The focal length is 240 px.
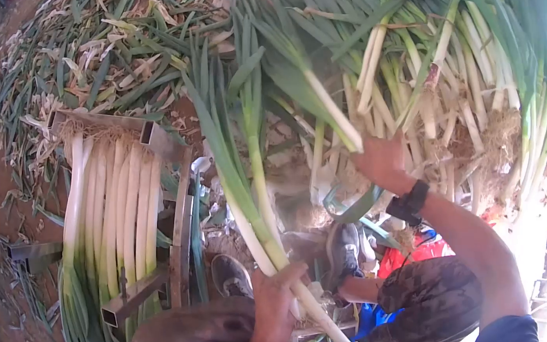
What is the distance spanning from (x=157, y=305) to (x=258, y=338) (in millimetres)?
281

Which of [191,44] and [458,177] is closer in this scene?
[458,177]

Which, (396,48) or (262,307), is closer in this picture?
(262,307)

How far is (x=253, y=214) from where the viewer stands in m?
0.390

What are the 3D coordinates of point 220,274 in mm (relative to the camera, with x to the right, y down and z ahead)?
(-157, 298, 639)

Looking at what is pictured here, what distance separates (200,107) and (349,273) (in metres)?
0.578

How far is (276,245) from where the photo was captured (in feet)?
1.214

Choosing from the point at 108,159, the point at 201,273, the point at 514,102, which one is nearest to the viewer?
the point at 514,102

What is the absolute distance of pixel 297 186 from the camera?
0.696m

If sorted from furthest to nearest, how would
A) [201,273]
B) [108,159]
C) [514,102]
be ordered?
[201,273] > [108,159] > [514,102]

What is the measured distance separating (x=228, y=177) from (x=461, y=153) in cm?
52.4

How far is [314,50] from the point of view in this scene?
0.661m

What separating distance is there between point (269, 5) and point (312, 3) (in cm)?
16.2

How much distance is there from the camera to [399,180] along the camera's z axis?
1.162 ft

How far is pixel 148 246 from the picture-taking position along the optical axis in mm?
459

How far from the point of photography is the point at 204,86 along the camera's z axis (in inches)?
23.55

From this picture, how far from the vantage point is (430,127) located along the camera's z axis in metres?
0.421

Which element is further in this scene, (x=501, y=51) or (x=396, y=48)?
(x=396, y=48)

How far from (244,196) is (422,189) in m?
0.293

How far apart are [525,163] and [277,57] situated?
74.8 cm

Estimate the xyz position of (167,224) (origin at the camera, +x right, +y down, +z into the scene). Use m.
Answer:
(-0.319, 0.164, 0.660)

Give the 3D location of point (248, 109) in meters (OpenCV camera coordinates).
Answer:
(-0.058, -0.138, 0.534)

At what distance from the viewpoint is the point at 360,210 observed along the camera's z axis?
17.81 inches
